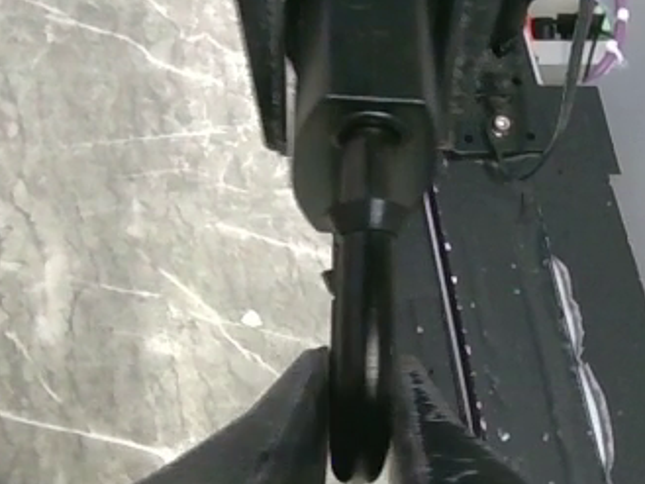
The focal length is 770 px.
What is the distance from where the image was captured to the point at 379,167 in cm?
12.2

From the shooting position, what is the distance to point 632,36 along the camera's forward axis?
1.702 ft

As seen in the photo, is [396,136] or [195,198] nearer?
[396,136]

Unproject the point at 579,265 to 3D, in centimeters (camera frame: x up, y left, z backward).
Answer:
(-1.4, -15.0, -43.8)

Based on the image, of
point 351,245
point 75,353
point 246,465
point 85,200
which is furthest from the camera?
point 85,200

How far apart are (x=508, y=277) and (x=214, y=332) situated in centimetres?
16.7

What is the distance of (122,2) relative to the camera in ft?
1.600

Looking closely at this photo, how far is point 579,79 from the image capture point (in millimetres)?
495

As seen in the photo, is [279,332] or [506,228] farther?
[506,228]

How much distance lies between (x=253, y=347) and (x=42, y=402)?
105mm

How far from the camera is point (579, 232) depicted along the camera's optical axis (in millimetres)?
448

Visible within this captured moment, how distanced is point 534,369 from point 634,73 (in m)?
0.226

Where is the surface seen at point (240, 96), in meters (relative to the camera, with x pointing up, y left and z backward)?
(0.086, 0.048, -0.468)

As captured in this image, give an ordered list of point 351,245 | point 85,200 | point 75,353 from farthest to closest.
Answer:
point 85,200
point 75,353
point 351,245

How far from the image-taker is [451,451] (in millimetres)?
92

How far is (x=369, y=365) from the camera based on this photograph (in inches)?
4.73

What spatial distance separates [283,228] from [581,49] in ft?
0.753

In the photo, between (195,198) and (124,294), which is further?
(195,198)

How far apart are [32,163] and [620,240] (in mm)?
339

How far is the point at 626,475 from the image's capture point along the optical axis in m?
0.388

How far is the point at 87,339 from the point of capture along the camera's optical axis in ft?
1.302

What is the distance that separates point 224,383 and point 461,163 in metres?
0.191

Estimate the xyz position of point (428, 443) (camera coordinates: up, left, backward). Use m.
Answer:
(-0.025, -0.013, -0.095)
